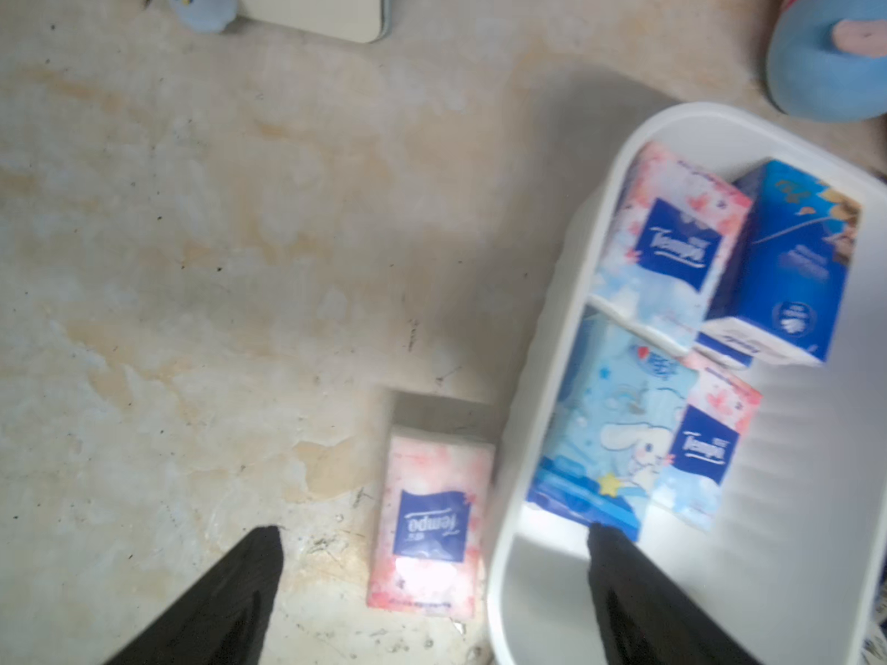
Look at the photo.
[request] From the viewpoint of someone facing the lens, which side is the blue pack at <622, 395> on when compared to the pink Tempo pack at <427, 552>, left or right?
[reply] left
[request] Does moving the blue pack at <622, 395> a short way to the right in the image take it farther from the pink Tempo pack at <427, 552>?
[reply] yes
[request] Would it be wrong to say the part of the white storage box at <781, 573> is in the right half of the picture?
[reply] no
